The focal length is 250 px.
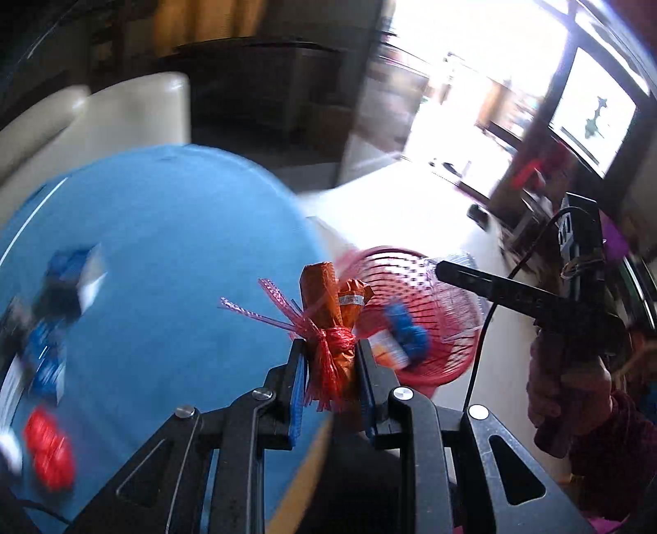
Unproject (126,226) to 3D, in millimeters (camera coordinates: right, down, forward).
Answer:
(-294, -81, 274)

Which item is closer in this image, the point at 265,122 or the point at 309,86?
the point at 309,86

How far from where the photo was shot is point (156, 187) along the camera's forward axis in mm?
334

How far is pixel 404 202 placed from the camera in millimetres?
1568

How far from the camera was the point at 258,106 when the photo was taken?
1.53 meters

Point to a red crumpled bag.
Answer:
[49, 452]

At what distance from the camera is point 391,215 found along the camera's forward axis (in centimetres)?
144.3

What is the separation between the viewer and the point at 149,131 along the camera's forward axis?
0.52 m

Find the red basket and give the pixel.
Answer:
(431, 304)

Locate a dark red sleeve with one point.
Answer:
(614,453)

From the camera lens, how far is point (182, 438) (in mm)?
53

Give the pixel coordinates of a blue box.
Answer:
(78,279)

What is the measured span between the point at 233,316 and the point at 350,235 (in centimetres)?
107.0

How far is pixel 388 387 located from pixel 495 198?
2.48 metres

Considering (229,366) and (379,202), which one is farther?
(379,202)

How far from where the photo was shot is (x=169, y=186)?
0.34 m

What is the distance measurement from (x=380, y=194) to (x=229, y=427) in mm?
1666

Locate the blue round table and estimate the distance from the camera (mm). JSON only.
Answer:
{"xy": [164, 254], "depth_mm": 259}

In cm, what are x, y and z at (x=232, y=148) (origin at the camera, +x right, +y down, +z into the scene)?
(-72.0, -101.0, 161.4)

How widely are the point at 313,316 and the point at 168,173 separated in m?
0.43

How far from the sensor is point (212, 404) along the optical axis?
0.18 meters
